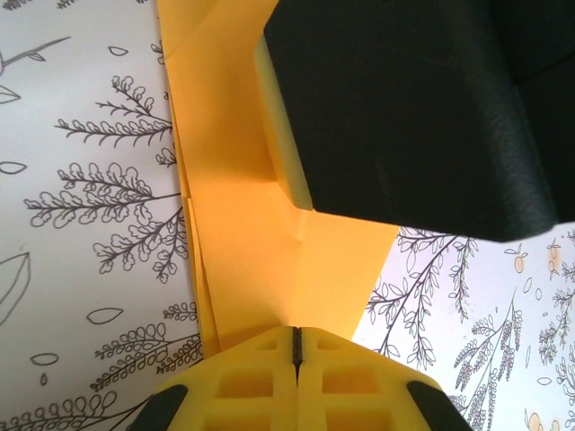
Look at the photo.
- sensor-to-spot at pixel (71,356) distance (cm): 7.4
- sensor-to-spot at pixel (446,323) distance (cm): 13.9
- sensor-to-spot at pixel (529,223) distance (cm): 4.3
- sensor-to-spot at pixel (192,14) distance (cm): 9.7
